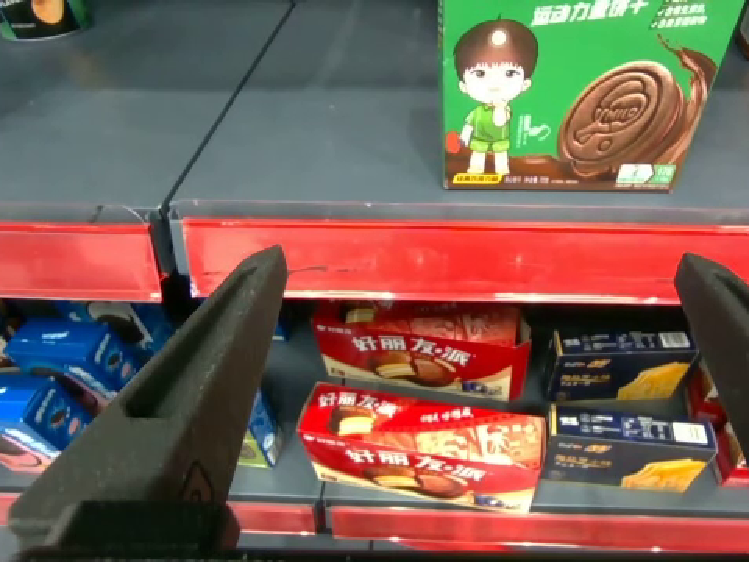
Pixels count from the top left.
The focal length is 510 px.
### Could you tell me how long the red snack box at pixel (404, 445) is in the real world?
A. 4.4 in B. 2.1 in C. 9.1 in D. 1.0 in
C.

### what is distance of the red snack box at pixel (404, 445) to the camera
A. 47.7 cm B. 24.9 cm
A.

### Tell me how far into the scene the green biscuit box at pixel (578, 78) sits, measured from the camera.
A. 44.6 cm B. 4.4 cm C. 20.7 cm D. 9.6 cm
C.

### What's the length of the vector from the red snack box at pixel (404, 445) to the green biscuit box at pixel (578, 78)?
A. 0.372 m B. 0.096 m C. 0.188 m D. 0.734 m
A.

